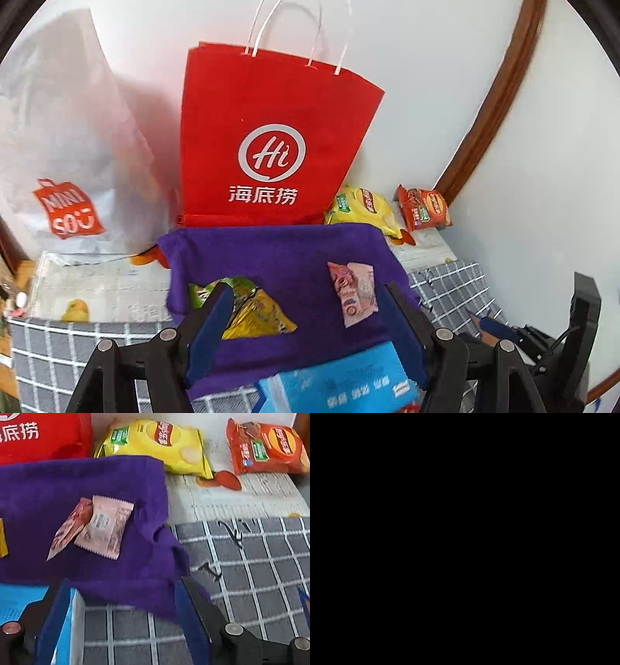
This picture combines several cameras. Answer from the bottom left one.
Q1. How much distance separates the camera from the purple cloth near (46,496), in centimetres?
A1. Close to 33.0 centimetres.

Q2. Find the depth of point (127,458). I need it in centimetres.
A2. Close to 34.8 centimetres.

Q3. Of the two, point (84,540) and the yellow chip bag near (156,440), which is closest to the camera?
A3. I'd say point (84,540).

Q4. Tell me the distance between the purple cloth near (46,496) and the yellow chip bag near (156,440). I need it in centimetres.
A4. 19.7 centimetres or so.

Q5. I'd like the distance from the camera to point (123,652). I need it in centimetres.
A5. 22.5 centimetres, roughly.

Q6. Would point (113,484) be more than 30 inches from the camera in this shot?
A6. no

